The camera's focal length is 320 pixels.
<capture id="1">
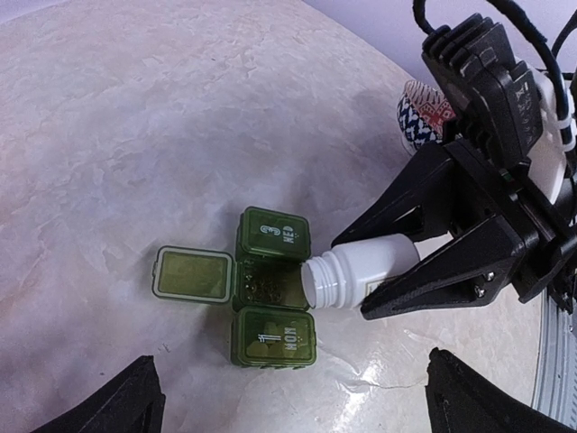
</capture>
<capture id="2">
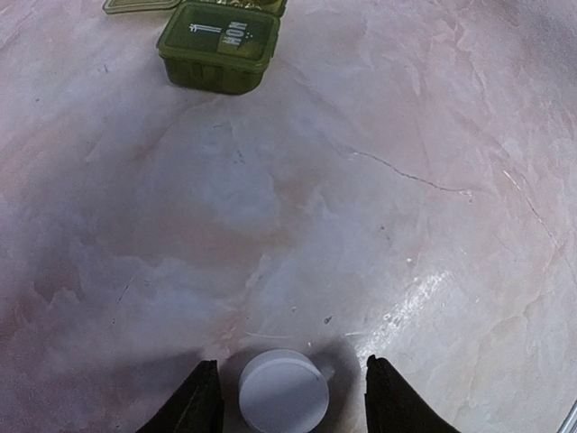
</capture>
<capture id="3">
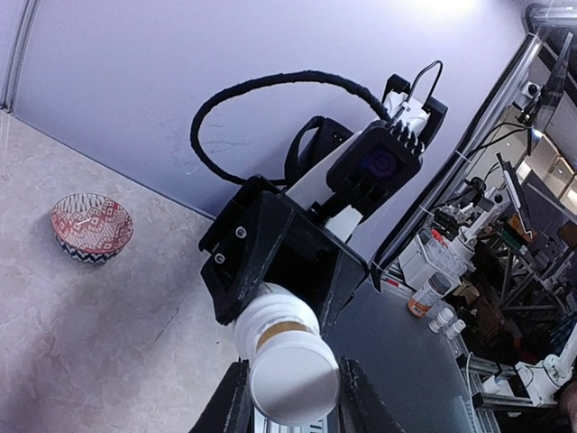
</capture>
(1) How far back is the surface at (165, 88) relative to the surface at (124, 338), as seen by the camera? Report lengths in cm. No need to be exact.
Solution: 25
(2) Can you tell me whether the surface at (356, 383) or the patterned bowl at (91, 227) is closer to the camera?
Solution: surface at (356, 383)
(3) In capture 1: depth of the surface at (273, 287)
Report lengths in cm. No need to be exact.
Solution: 17
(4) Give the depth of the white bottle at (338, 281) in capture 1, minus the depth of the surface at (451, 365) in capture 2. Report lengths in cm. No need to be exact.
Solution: 4
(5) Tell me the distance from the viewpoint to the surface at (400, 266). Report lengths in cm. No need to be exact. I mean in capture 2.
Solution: 11
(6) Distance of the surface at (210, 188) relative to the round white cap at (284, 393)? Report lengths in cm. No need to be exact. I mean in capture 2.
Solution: 7
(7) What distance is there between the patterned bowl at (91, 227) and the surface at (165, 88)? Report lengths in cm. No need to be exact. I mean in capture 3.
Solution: 32
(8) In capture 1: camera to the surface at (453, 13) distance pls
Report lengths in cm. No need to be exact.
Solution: 45
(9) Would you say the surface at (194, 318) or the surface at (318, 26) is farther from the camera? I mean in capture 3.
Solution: surface at (318, 26)
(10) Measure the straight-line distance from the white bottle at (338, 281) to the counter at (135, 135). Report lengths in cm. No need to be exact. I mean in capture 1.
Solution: 17
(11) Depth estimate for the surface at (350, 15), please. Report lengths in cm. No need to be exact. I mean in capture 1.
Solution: 56
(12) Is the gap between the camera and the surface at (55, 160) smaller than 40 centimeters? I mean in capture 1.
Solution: Yes
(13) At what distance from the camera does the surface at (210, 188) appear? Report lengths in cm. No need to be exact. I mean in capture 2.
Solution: 11
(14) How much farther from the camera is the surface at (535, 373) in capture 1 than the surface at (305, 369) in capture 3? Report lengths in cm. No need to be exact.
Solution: 15
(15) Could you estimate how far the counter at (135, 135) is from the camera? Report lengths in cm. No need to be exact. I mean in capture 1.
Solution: 21
